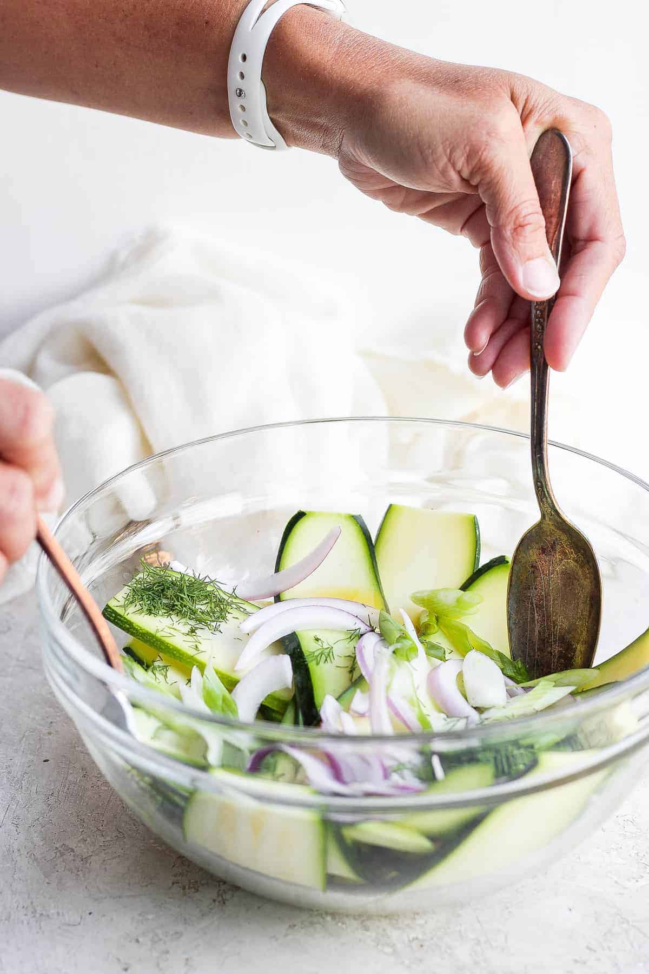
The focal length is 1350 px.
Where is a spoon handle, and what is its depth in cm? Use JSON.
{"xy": [553, 214], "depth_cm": 49.8}
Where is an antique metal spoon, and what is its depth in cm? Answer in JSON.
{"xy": [550, 543], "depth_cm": 49.8}
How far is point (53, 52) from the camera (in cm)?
59.0
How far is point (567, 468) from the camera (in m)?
0.53
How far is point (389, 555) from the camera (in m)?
0.54
